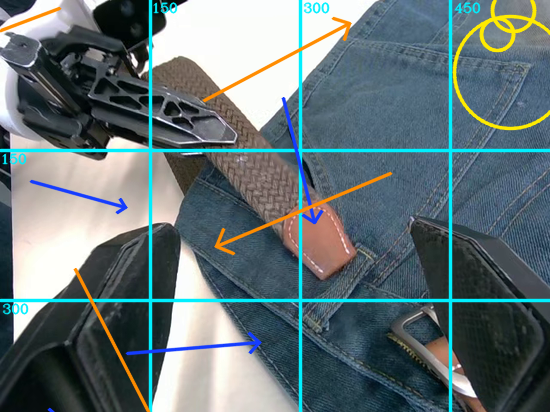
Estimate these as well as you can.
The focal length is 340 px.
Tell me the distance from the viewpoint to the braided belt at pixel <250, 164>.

about 188 mm

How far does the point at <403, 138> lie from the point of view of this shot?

about 242 mm

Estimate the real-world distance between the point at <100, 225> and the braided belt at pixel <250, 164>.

about 162 mm

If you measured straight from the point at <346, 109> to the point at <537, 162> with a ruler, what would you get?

about 135 mm

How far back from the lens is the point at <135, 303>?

about 66 mm

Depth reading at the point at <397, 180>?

about 219 mm

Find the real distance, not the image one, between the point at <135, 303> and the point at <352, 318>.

about 124 mm

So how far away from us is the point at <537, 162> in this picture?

about 198 mm

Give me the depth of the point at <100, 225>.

about 276 mm

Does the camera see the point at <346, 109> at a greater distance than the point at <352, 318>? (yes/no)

yes

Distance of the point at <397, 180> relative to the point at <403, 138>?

about 41 mm

